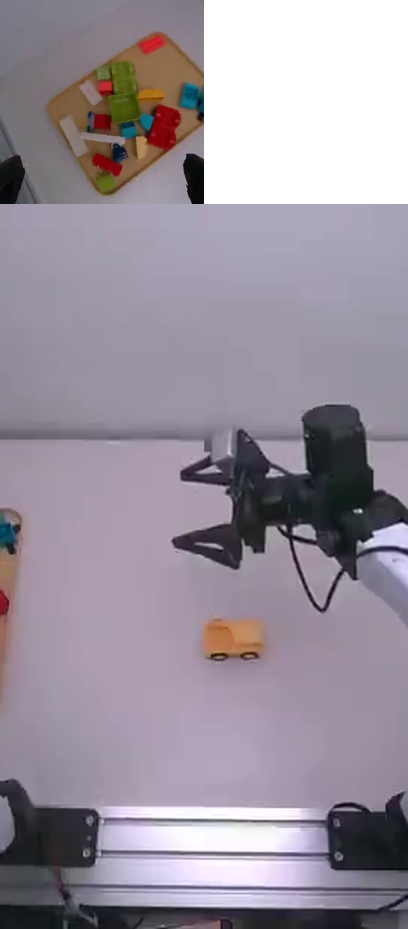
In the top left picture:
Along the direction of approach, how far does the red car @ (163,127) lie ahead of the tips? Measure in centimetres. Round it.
24 cm.
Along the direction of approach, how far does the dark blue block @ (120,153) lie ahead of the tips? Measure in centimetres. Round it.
20 cm.
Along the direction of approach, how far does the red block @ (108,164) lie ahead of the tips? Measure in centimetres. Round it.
19 cm.
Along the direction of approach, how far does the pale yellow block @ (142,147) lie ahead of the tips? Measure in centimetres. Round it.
21 cm.
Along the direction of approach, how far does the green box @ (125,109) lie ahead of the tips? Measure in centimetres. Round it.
27 cm.
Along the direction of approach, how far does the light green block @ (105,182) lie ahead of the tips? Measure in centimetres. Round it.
17 cm.
